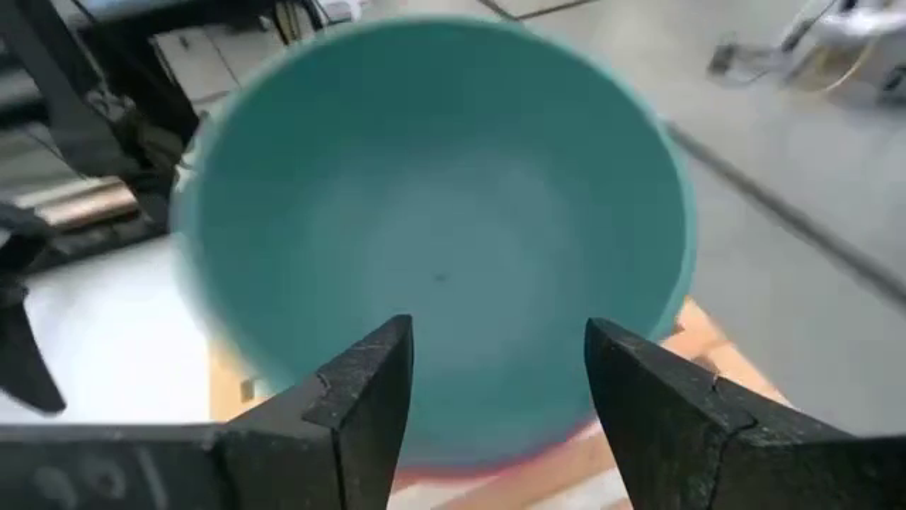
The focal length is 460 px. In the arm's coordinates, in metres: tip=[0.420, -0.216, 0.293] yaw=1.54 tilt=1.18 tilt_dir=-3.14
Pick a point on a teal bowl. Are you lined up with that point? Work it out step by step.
Teal bowl: pixel (439, 182)
Going straight down, the gripper lands at: (503, 500)
Error right in the picture ≈ -0.022 m
Error up in the picture ≈ 0.112 m
Picture right, in the arm's axes = (cos(yaw), sin(yaw)) = (cos(1.54), sin(1.54)) = (0.031, 1.000)
Picture up, in the arm's axes = (-sin(yaw), cos(yaw)) = (-1.000, 0.031)
Move = error right × picture right + error up × picture up = -0.022 × (0.031, 1.000) + 0.112 × (-1.000, 0.031) = (-0.113, -0.019) m
Goal = tip + move = (0.420, -0.216) + (-0.113, -0.019) = (0.307, -0.235) m
Distance to move = √((-0.113)² + (-0.019)²) = 0.115 m
Lined up (within 0.02 m)? 0.115 ≥ 0.02, so no
